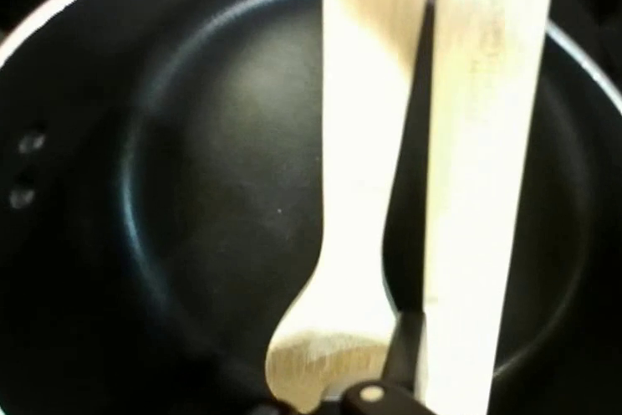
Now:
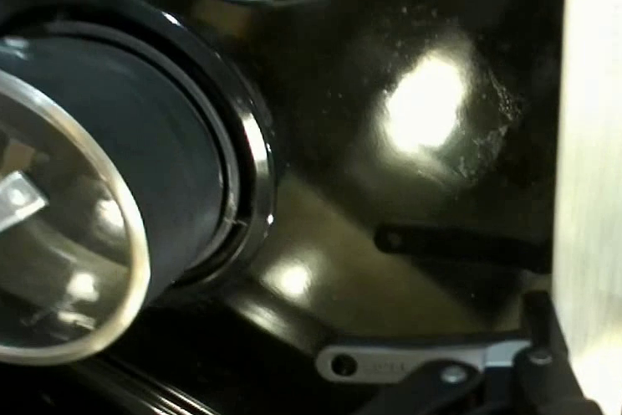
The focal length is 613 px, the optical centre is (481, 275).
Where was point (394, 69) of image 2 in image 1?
out of view
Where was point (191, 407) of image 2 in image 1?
out of view
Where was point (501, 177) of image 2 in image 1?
out of view
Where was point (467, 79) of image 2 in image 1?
out of view
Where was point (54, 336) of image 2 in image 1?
out of view
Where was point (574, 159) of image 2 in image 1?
moved
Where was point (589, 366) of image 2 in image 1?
moved
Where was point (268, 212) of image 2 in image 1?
out of view
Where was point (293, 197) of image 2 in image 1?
out of view
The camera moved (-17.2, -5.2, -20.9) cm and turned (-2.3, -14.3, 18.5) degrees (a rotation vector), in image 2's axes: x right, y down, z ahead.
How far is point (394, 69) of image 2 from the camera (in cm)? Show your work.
Match in image 1: out of view, so can't triangulate
Estimated depth ≈ 41.4 cm
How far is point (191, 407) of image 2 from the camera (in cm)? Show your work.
Match in image 1: out of view, so can't triangulate
Estimated depth ≈ 54.7 cm
